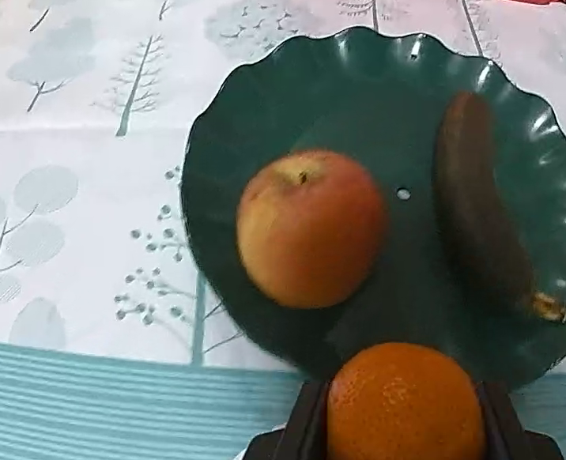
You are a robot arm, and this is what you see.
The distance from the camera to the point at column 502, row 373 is 201 millimetres.
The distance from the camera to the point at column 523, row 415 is 210 millimetres.
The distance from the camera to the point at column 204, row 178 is 245 millimetres.
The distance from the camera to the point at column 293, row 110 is 286 millimetres.
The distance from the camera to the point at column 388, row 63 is 305 millimetres.
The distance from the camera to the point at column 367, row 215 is 201 millimetres.
